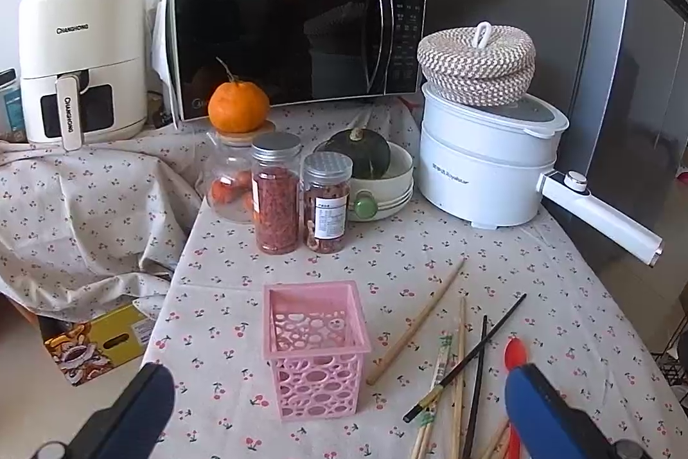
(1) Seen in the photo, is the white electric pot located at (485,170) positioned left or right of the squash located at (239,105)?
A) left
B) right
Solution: B)
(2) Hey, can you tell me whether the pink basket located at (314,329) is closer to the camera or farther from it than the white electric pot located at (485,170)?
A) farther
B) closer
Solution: B)
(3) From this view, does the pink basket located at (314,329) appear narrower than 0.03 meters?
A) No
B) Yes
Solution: A)
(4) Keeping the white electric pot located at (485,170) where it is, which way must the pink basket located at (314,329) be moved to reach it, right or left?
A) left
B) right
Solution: B)
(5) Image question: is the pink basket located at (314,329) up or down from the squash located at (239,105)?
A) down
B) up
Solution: A)
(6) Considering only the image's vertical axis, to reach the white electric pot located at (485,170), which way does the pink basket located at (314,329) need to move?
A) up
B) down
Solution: A)
